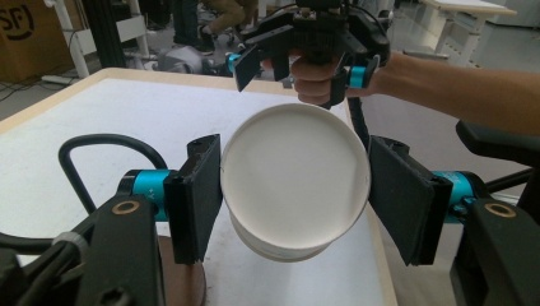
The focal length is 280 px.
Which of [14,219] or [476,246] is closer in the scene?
[476,246]

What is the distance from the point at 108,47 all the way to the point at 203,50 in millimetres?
1484

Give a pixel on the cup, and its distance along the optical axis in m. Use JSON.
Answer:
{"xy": [293, 185], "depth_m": 0.097}

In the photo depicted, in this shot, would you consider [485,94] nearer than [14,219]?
No

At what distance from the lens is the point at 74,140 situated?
165 mm

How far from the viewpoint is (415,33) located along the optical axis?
3.558 meters

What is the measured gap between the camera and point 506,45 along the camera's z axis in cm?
347.5

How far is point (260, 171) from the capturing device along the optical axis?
98 mm

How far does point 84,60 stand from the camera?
1868 millimetres

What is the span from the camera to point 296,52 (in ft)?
0.902

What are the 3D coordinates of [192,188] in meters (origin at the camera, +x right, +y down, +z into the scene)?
(-0.021, 0.010, 0.076)

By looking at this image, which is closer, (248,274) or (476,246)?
(476,246)

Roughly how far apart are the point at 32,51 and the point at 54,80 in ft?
0.898

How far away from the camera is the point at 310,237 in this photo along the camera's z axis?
0.296ft

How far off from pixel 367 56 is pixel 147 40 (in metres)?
2.879

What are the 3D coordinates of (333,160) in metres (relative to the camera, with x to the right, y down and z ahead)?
(0.023, 0.002, 0.099)

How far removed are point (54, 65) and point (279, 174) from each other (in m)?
2.656

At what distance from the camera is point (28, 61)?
1922mm
